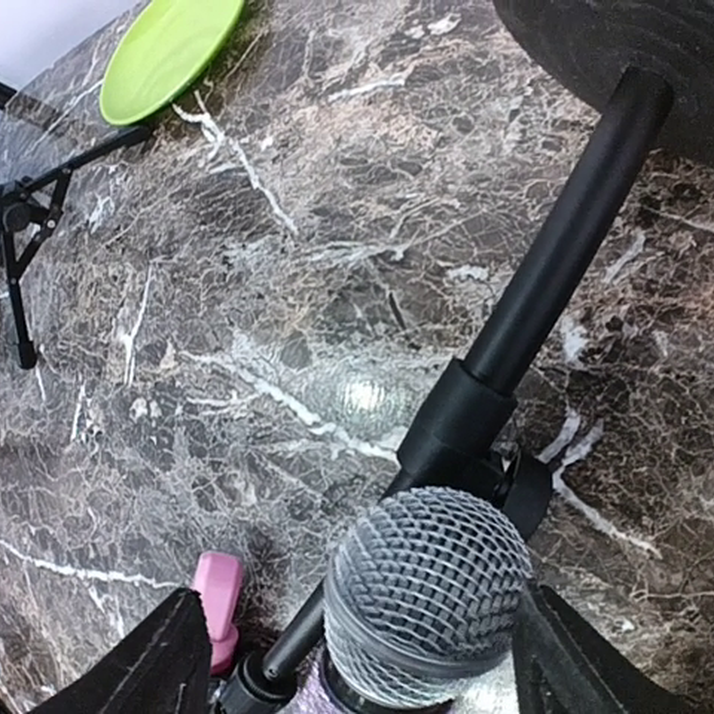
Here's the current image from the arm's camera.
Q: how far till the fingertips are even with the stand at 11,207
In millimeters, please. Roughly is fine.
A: 244 millimetres
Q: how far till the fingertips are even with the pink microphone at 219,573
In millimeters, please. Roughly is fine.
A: 74 millimetres
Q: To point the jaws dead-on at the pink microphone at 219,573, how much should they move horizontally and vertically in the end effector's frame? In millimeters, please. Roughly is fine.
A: left by 59 millimetres, down by 77 millimetres
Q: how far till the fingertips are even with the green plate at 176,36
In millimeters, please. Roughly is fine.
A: 325 millimetres
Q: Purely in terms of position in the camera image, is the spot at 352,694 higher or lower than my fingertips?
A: lower
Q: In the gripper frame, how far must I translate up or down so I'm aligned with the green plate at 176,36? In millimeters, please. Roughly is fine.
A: up by 170 millimetres
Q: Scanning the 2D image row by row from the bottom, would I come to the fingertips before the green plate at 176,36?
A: yes
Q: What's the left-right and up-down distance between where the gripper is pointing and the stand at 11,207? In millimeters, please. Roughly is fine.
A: left by 246 millimetres, up by 58 millimetres
